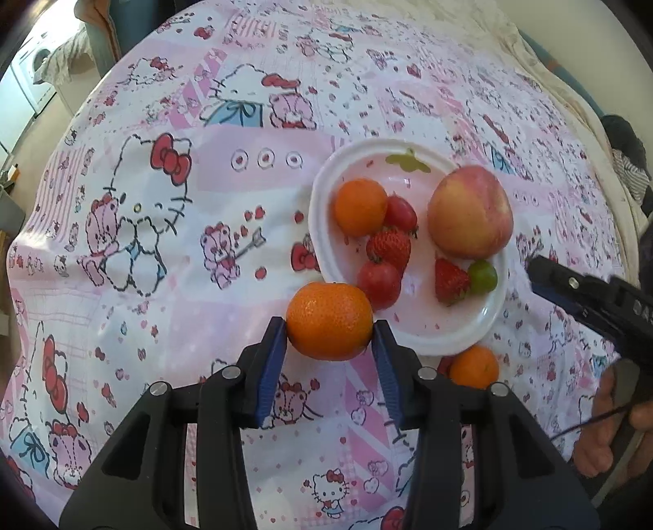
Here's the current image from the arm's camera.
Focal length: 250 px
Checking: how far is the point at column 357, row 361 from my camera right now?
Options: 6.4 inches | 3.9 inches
6.4 inches
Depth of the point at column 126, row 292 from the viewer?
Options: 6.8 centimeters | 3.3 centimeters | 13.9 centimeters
13.9 centimeters
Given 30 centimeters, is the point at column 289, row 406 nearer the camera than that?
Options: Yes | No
Yes
